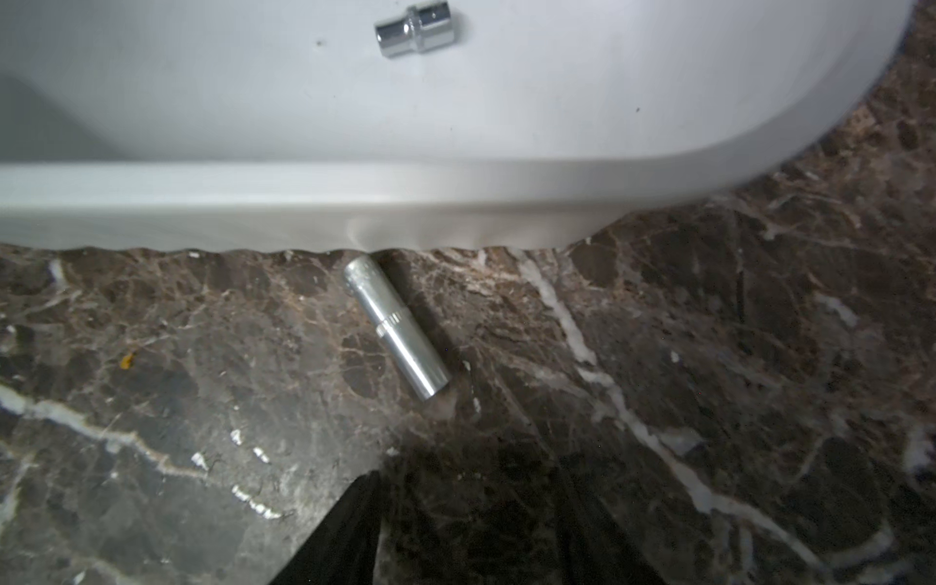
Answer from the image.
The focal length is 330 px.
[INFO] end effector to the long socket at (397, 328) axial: 24 millimeters
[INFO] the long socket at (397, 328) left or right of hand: Left
